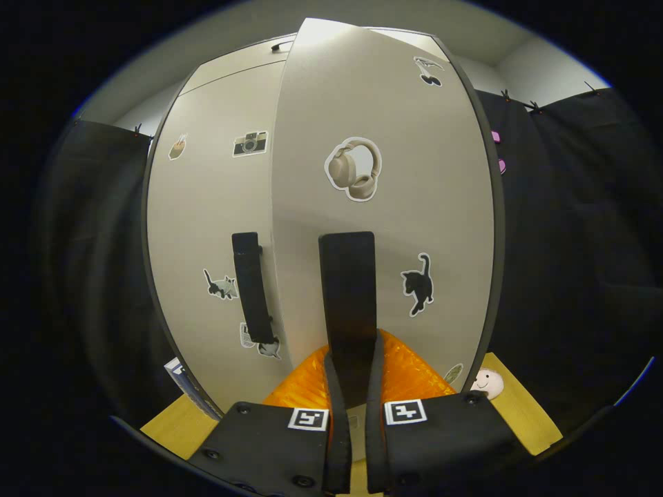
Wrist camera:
deeper of pixel (423, 134) and the small round white toy at pixel (487, 382) - The small round white toy at pixel (487, 382).
deeper of pixel (514, 219) and pixel (380, 168) - Pixel (514, 219).
pixel (335, 337) depth - 105 millimeters.
